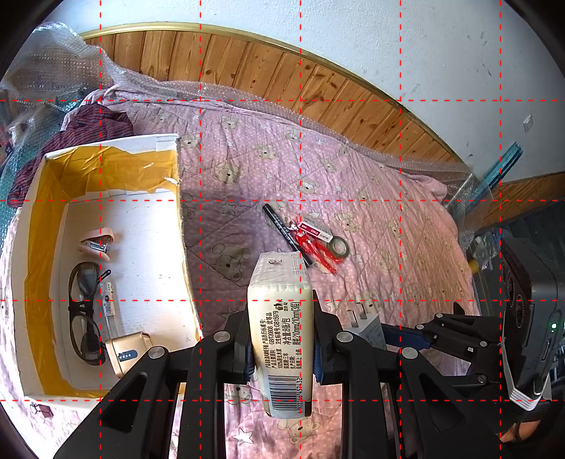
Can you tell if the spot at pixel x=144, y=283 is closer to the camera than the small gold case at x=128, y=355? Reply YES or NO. NO
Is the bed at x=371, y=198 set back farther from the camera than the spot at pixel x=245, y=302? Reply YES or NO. YES
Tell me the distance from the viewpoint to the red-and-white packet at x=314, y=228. 390 millimeters
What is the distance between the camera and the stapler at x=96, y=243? 229 millimeters
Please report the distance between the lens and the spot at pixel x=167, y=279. 275 millimeters
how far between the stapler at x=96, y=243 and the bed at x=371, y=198 635 millimeters
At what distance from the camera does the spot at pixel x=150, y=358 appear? 62 millimeters
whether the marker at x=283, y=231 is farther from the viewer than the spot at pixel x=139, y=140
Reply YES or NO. YES
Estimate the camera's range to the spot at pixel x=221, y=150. 433 millimeters
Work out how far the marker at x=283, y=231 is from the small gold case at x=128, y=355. 311 millimeters
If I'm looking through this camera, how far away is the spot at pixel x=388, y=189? 644 millimeters
